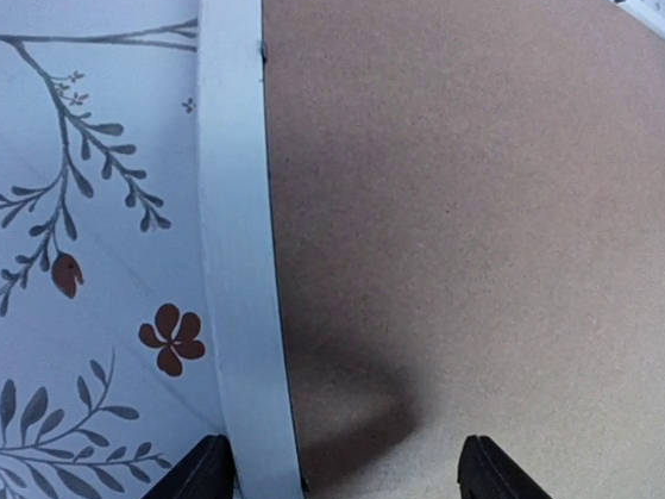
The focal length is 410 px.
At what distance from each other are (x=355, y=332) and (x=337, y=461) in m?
0.038

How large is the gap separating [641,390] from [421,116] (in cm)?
19.1

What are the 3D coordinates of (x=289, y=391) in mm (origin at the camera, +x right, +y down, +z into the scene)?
(-11, 37, 101)

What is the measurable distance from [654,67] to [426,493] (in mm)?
274

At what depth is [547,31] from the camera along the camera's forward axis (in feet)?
0.465

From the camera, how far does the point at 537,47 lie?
13.8cm

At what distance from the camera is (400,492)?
11.2cm

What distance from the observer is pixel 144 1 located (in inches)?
3.57

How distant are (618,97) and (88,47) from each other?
0.224m

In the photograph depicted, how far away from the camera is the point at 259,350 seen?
0.098 m

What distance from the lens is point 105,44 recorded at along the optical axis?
8.7cm

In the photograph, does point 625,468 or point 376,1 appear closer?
point 376,1

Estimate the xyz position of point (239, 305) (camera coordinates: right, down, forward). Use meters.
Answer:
(-0.023, 0.014, 0.097)

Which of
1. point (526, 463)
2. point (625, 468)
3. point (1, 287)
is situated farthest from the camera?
point (625, 468)

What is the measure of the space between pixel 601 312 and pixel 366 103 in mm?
134

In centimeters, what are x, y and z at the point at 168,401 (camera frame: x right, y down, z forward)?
(-4.2, 3.8, 9.2)

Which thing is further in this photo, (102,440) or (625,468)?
(625,468)

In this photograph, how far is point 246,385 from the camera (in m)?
0.096

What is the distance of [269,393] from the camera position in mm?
98

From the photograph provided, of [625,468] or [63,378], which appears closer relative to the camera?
[63,378]

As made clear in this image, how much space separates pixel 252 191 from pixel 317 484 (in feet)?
0.271

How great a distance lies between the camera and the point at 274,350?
0.099 meters

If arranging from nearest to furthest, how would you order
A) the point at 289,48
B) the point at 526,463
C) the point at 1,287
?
the point at 1,287 → the point at 289,48 → the point at 526,463
